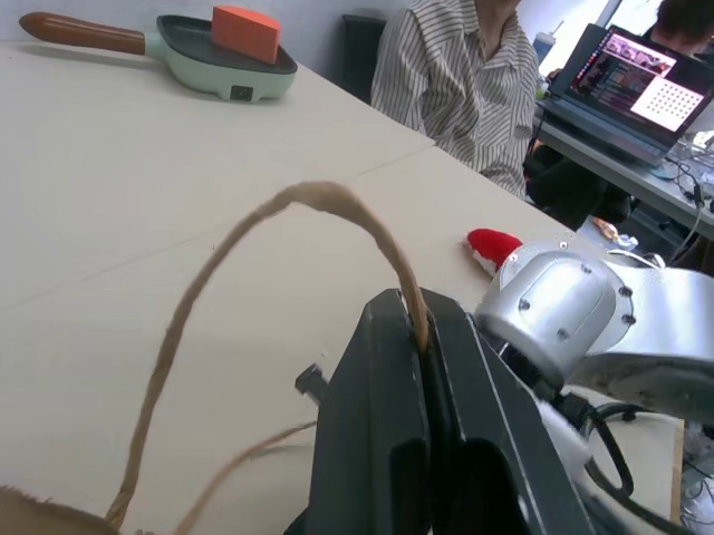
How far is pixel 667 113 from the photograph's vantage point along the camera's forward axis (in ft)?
3.885

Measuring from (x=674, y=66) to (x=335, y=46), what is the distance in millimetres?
922

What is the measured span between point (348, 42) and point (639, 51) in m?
0.861

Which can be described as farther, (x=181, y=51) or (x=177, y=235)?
(x=181, y=51)

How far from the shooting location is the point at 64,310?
27.3 centimetres

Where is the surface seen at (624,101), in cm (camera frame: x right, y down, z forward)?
(79.1, -49.1, 125.5)

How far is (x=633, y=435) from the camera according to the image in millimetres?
337

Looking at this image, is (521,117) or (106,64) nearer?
(106,64)

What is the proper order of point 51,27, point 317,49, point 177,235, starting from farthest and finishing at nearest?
point 317,49 → point 51,27 → point 177,235

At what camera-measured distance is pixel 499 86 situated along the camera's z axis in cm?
100.7

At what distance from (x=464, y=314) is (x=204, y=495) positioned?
19.5 cm

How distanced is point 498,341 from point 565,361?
30mm

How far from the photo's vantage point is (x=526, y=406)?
6.2 centimetres

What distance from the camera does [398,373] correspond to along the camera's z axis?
0.064 metres

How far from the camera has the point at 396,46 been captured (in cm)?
92.1

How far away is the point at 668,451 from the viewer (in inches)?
13.13

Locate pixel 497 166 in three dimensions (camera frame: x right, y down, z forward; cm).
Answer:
(35.0, -25.2, 106.0)

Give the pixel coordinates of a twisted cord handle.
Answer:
(336,205)
